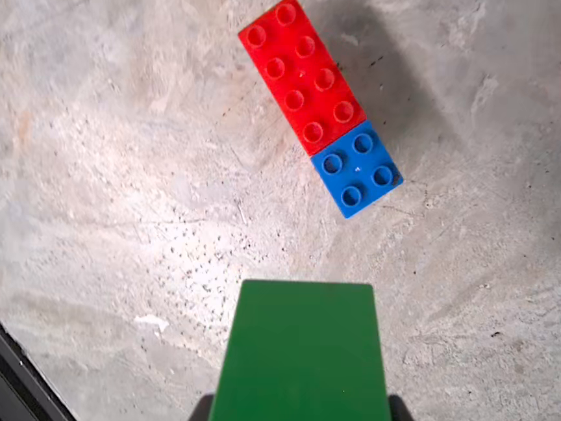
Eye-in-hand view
Judging by the image, how wide do you think the small blue brick at 356,170 is (metres)? Leave out the unit.
0.031
how far away is the red brick at 299,76 from the camera in this shot
I need it in metres. Leave out the unit.
0.205
How far into the scene is the small blue brick at 356,170, counting from the camera (metres)? Leave out the unit.
0.203
